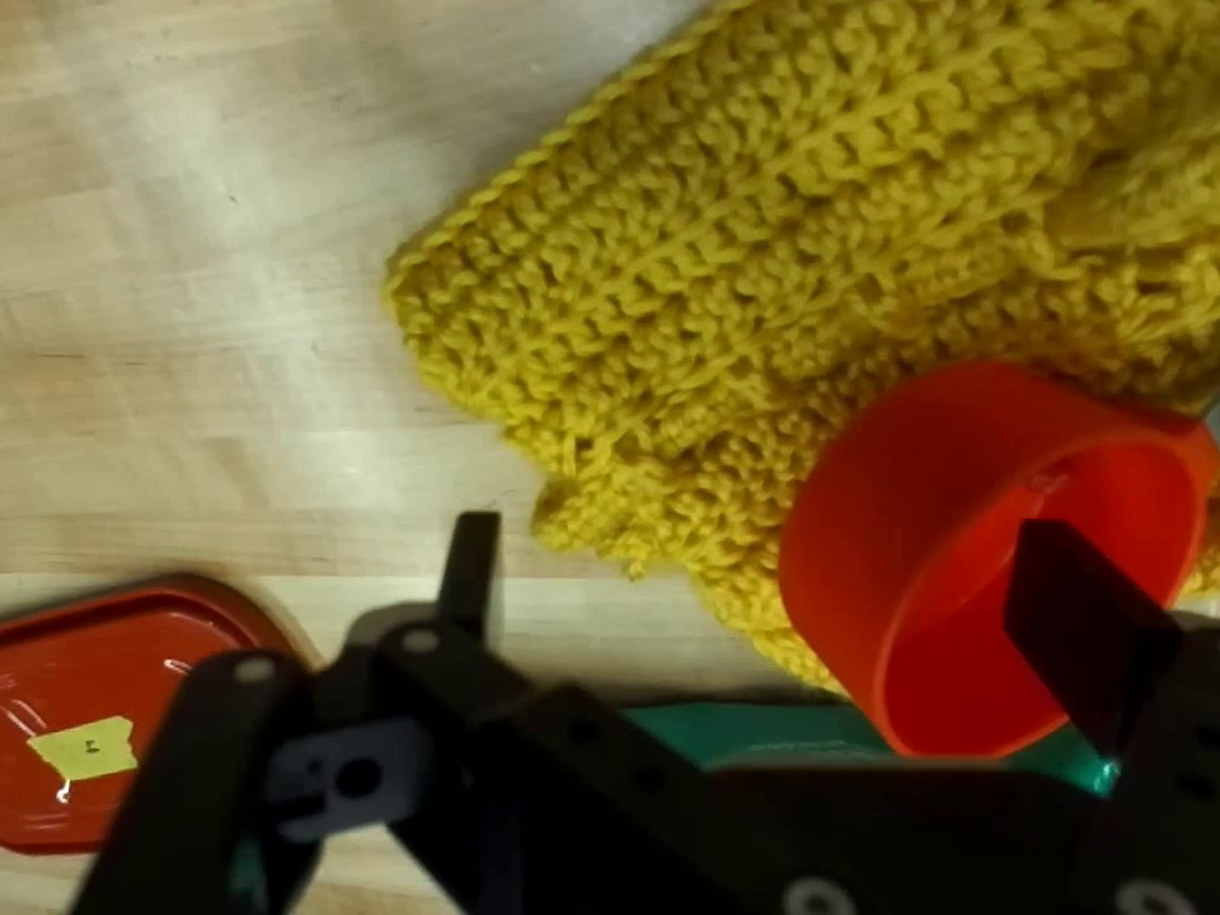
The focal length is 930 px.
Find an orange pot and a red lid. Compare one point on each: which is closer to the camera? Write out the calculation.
Orange pot: at (881, 547), depth ≈ 15.9 cm
Red lid: at (27, 725), depth ≈ 37.6 cm
Comparison: 15.9 < 37.6
Closer to the camera: orange pot
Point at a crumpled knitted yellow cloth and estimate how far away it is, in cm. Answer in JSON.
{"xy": [716, 280], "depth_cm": 17.7}
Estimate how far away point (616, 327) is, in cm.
18.8
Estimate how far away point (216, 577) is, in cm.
32.7
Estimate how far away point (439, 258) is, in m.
0.20
